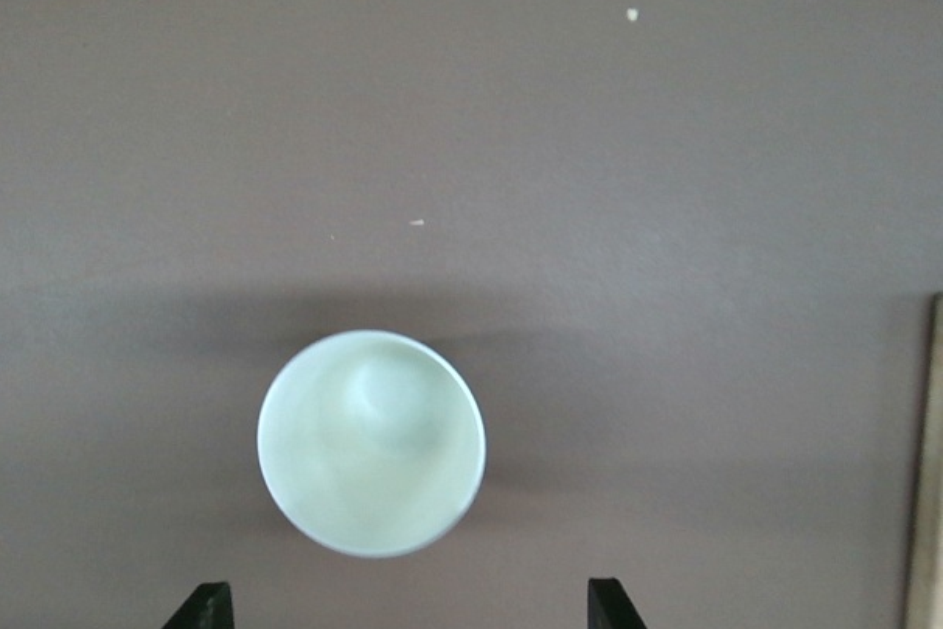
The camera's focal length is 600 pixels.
the cup at pixel x=372, y=441 left/right of gripper:
Left.
the cup at pixel x=372, y=441 z distance from camera:
27.6 centimeters.
